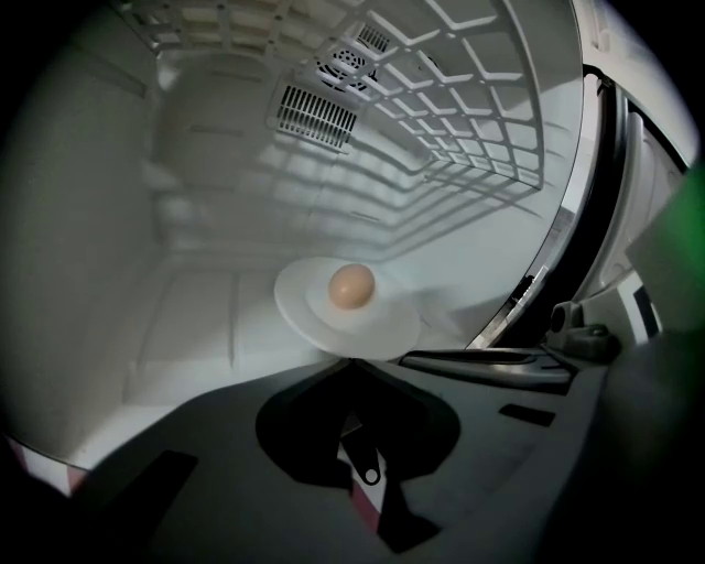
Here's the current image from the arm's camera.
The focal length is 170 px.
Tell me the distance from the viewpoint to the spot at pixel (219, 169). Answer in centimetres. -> That's 12.0 centimeters.
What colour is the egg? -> Light brown
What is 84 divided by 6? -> 14
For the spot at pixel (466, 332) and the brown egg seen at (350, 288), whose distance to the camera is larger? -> That's the spot at pixel (466, 332).
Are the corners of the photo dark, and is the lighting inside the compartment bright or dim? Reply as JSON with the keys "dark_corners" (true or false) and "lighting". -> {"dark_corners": true, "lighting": "dim"}
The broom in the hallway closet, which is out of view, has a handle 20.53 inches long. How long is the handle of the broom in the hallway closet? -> The broom's handle is 20.53 inches long.
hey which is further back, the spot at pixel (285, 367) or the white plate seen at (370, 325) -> The white plate seen at (370, 325) is further.
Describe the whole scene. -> A wide-angle view looks into a compartment that seems to be the inside of a fridge or freezer, with slotted vents on the back wall and an open-grid shelf above. An egg sits on a plate on the compartment floor. Part of the gripper fills the bottom of the view.
